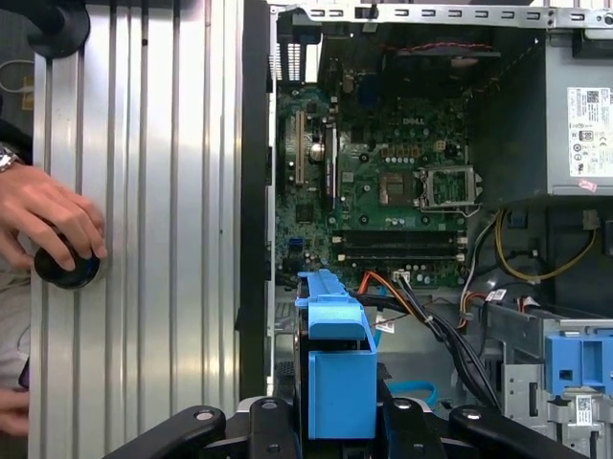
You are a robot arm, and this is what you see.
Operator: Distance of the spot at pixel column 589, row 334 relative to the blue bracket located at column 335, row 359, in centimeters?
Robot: 30.7 cm
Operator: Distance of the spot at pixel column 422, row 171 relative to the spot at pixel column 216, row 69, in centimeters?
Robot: 28.8 cm
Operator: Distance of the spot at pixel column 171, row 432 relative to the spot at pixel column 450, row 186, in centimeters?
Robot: 43.4 cm
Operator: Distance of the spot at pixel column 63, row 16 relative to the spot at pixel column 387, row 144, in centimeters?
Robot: 43.2 cm
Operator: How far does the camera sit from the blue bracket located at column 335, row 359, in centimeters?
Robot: 11.2 cm
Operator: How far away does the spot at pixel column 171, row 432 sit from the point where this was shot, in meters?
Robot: 0.098 m
